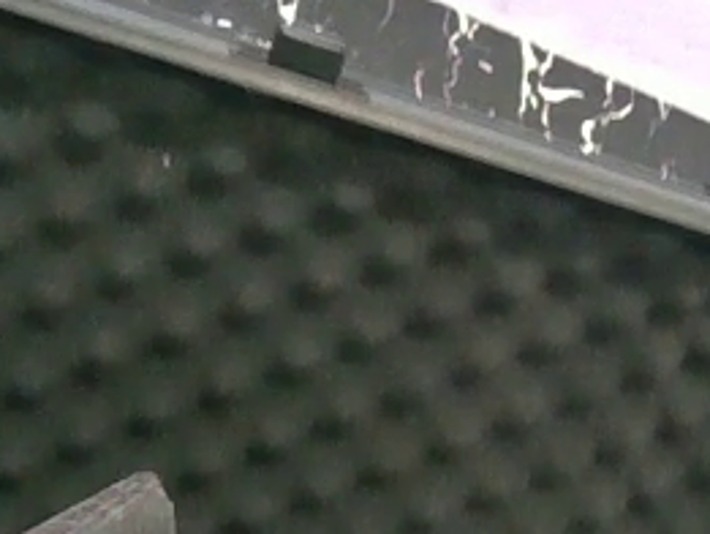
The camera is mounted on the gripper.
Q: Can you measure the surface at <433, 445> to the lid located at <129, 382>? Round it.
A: approx. 9 cm
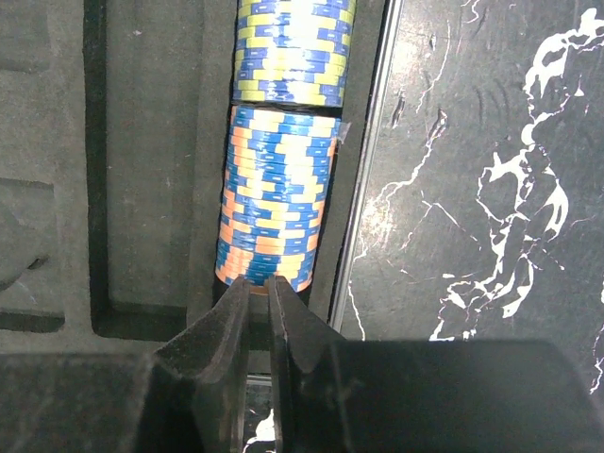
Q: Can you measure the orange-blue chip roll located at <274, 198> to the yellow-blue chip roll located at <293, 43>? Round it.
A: approx. 5 cm
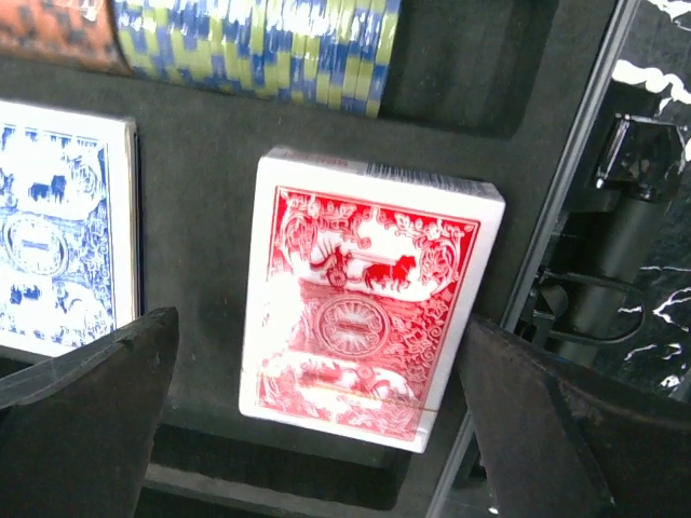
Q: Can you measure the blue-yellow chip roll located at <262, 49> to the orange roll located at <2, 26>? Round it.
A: approx. 7 cm
